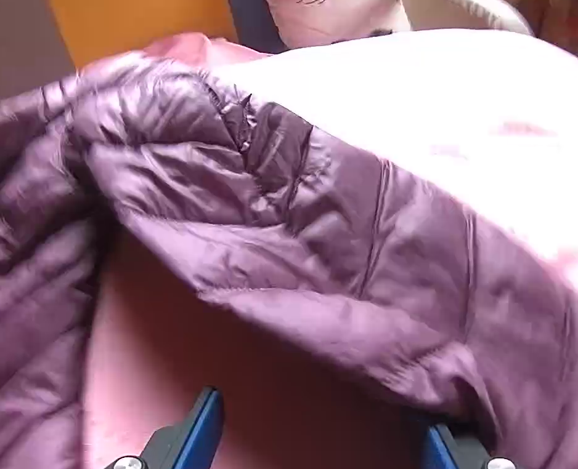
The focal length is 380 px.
**Question:** What's the camera's distance to the sleeve at [343, 259] (cm)? Round it. Number only.
**Answer:** 11

**Question:** Checking: how far is the point at [487, 360] from my camera right now (cm)? Round it. Number only.
**Answer:** 9

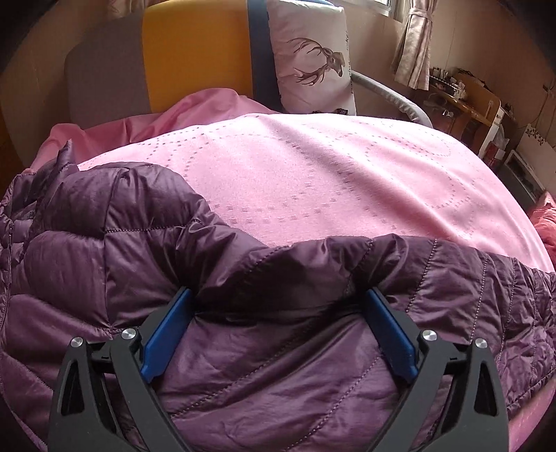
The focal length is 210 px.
**Question:** What's the camera's distance to the pink bedspread at [330, 181] (cm)? Round it. Number only.
**Answer:** 16

**Question:** Checking: how far is the point at [109, 303] from my camera right now (cm)? Round it. Number only.
**Answer:** 8

